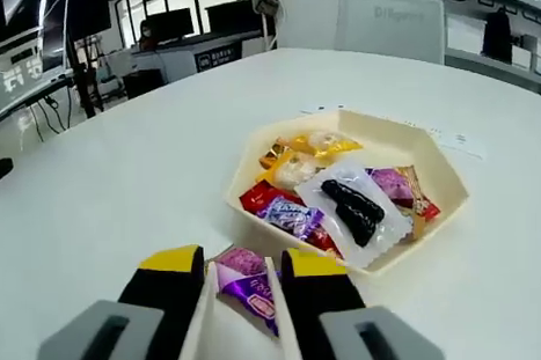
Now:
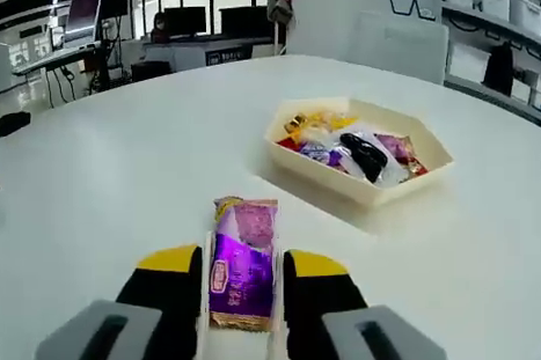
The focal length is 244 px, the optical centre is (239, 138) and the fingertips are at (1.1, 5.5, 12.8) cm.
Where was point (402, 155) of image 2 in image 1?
[404, 196]
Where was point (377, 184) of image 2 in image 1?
[371, 247]
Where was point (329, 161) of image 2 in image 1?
[306, 226]
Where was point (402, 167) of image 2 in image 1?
[404, 214]
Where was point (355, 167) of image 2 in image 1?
[340, 227]
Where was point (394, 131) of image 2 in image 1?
[395, 157]
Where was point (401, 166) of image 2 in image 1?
[403, 213]
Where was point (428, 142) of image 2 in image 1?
[438, 170]
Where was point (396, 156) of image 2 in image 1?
[397, 199]
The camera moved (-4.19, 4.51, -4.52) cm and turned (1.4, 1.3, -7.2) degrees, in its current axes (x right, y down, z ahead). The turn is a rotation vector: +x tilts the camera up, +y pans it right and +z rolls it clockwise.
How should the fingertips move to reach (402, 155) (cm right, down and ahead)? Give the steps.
Match in image 1: (404, 196)
Lens distortion: too large to triangulate
Depth ≈ 19.4 cm
Right of the camera ≈ 15.5 cm
Down from the camera ≈ 1.6 cm
From the fingertips = (right, down, depth) − fingertips = (15.5, 1.6, 19.4) − (1.1, 5.5, 12.8) = (14.4, -3.9, 6.6) cm
Between the fingers? no
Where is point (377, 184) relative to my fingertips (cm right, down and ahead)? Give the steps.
Match in image 1: (371, 247)
Lens distortion: too large to triangulate
Depth ≈ 17.2 cm
Right of the camera ≈ 11.1 cm
Down from the camera ≈ 3.7 cm
From the fingertips = (right, down, depth) − fingertips = (11.1, 3.7, 17.2) − (1.1, 5.5, 12.8) = (10.0, -1.8, 4.4) cm
Between the fingers? no
